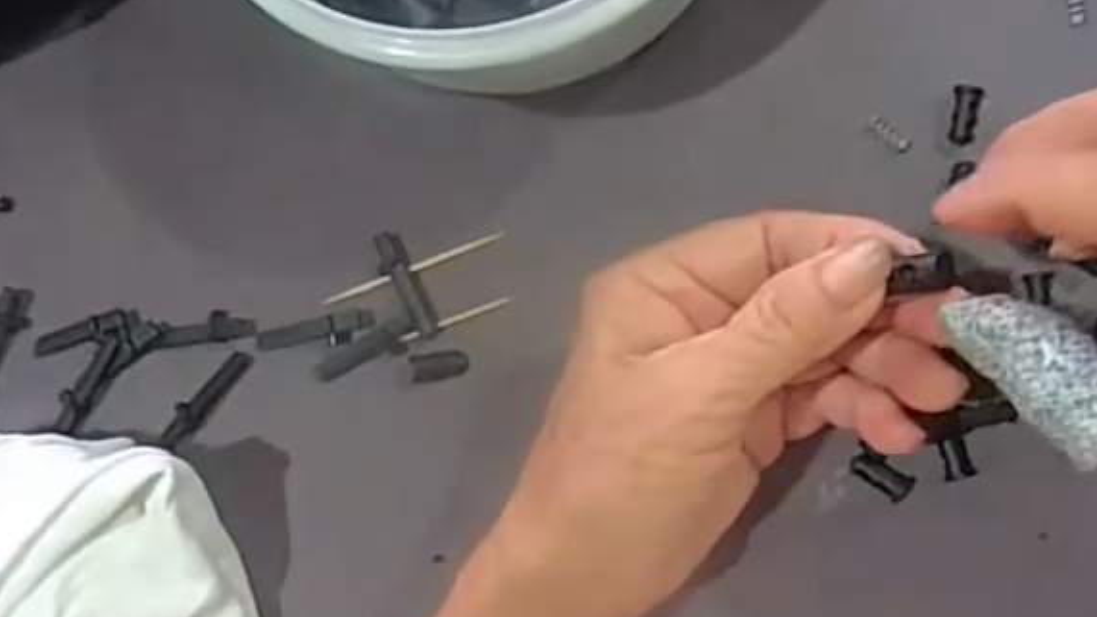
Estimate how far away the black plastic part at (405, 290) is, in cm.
34.1
